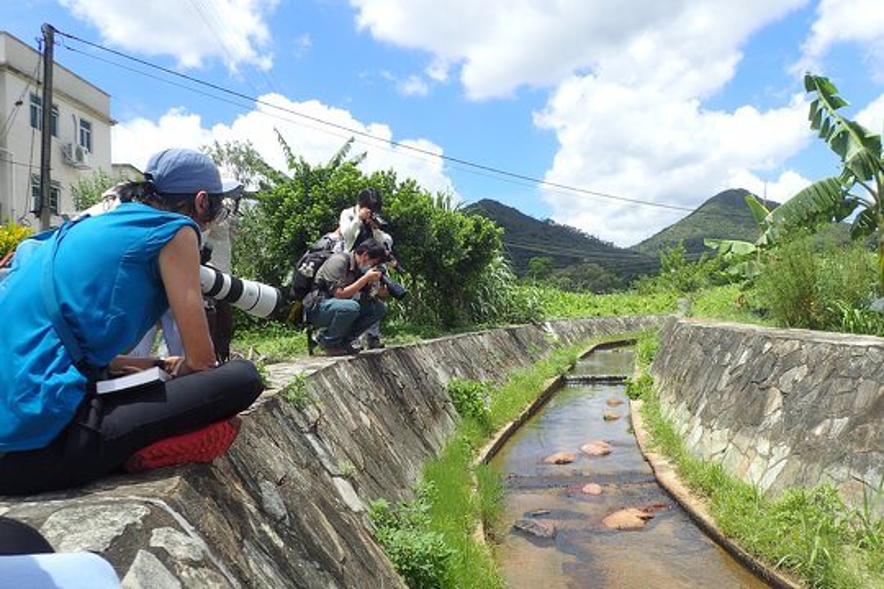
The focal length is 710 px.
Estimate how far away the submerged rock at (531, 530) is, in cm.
635.9
